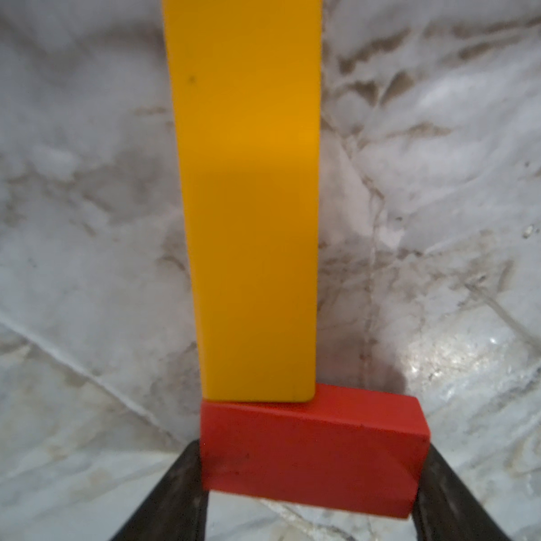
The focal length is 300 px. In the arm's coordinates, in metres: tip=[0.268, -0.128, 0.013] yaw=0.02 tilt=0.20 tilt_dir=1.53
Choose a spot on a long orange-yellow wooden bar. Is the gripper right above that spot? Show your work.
Long orange-yellow wooden bar: pixel (252, 201)
Going straight down, the gripper lands at: (308, 453)
Error right in the image ~ -0.012 m
Error up in the image ~ 0.071 m
Image right, in the arm's axes = (cos(yaw), sin(yaw)) = (cos(0.02), sin(0.02)) = (1.000, 0.020)
Image up, in the arm's axes = (-sin(yaw), cos(yaw)) = (-0.020, 1.000)
Move = error right * image right + error up * image up = -0.012 * (1.000, 0.020) + 0.071 * (-0.020, 1.000) = (-0.013, 0.071) m
Goal = tip + move = (0.268, -0.128) + (-0.013, 0.071) = (0.255, -0.057) m
Distance to move = sqrt((-0.013)**2 + 0.071**2) = 0.072 m
Lined up (within 0.02 m)? 0.072 >= 0.02, so no
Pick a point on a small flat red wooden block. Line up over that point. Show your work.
Small flat red wooden block: pixel (317, 435)
Going straight down, the gripper lands at: (308, 453)
Error right in the image ~ 0.002 m
Error up in the image ~ 0.015 m
Image right, in the arm's axes = (cos(yaw), sin(yaw)) = (cos(0.02), sin(0.02)) = (1.000, 0.020)
Image up, in the arm's axes = (-sin(yaw), cos(yaw)) = (-0.020, 1.000)
Move = error right * image right + error up * image up = 0.002 * (1.000, 0.020) + 0.015 * (-0.020, 1.000) = (0.002, 0.015) m
Goal = tip + move = (0.268, -0.128) + (0.002, 0.015) = (0.270, -0.113) m
Distance to move = sqrt(0.002**2 + 0.015**2) = 0.015 m
Already lined up (within 0.02 m)? 0.015 < 0.02, so yes
